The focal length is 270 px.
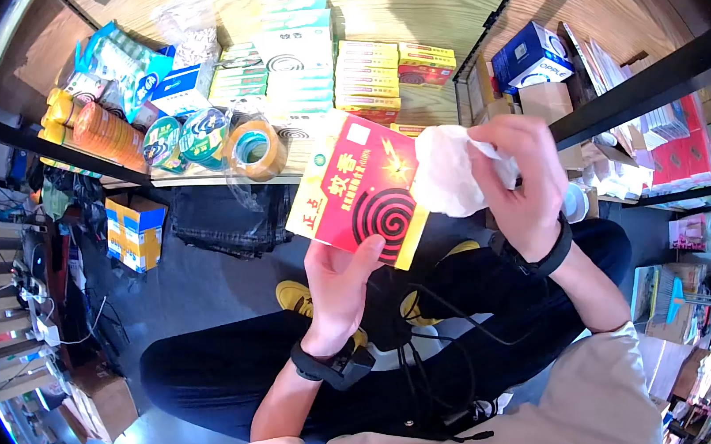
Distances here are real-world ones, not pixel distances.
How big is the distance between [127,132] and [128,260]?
1.367 ft

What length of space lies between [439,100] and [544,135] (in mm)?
561

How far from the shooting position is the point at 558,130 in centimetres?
26.1

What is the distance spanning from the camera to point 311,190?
0.867 feet

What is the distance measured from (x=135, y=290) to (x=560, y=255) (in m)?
1.175

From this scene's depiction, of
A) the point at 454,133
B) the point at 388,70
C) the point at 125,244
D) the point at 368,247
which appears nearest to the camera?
the point at 454,133

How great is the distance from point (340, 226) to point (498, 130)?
6.75 inches

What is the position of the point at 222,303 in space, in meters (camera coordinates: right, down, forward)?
(-0.411, 0.250, 0.742)

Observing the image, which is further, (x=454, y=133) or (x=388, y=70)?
(x=388, y=70)

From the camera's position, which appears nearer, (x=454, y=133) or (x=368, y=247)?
(x=454, y=133)

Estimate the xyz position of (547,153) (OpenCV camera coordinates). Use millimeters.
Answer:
(139, -50, 158)

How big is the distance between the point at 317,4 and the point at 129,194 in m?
0.895

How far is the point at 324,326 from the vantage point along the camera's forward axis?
0.271 metres

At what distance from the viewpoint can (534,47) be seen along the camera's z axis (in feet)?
1.235

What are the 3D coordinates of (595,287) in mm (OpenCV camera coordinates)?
(278, 78, 217)

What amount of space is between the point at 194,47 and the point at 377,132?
1.574 feet

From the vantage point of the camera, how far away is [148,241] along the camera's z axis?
67.0 cm

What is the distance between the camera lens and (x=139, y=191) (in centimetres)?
72.8

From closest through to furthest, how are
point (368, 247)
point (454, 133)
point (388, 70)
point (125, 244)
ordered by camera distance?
1. point (454, 133)
2. point (368, 247)
3. point (388, 70)
4. point (125, 244)

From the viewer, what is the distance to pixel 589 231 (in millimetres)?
290

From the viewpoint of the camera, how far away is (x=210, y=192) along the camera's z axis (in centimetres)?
73.3

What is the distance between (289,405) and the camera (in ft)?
0.951
